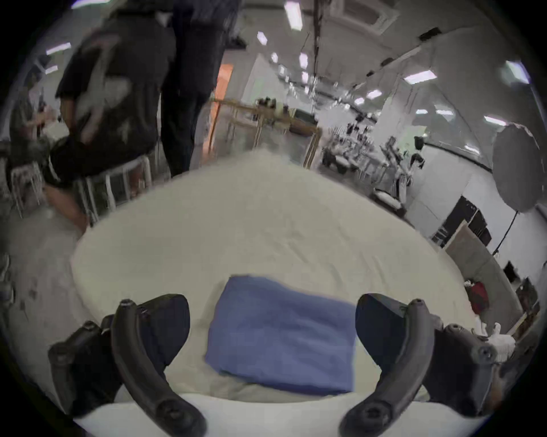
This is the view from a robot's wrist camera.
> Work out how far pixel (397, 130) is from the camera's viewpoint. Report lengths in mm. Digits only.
4046
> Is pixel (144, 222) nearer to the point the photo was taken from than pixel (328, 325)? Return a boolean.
False
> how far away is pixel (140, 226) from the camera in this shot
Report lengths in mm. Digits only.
273
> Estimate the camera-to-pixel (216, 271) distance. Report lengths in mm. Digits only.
269
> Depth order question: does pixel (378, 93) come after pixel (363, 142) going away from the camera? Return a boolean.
True
